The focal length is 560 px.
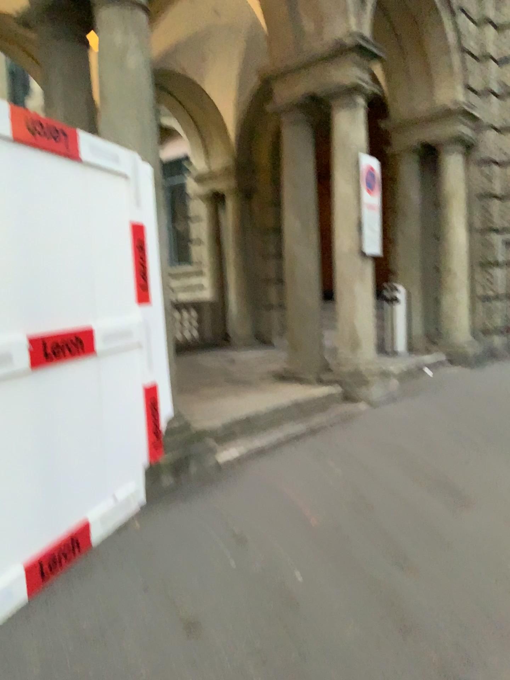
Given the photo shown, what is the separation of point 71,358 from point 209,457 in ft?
5.31

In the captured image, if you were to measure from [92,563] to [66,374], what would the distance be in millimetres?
947

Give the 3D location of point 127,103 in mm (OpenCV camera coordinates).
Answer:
(-844, -1529, 3771)

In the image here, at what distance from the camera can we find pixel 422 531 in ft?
9.98

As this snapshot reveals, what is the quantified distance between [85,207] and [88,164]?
0.71ft

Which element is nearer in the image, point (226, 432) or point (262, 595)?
point (262, 595)

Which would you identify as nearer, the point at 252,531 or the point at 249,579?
the point at 249,579

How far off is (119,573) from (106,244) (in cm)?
168

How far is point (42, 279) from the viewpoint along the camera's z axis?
256 cm

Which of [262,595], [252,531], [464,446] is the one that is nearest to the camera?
[262,595]

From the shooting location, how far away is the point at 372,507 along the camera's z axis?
3.40 m

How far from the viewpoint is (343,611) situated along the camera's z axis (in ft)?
7.61

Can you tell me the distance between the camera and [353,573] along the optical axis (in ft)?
8.59

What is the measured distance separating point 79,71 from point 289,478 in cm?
333

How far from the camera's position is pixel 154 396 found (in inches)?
138

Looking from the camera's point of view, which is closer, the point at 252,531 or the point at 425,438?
the point at 252,531

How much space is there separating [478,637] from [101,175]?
2.73 m

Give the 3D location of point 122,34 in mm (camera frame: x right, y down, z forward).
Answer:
(-900, -2037, 3859)

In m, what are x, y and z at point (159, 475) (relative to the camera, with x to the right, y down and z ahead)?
(-0.61, 0.93, 3.67)

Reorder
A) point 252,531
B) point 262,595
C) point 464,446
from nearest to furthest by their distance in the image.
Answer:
point 262,595 → point 252,531 → point 464,446

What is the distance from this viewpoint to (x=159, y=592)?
8.25ft

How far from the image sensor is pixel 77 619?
2334 millimetres

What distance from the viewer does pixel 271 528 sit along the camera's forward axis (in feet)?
10.3
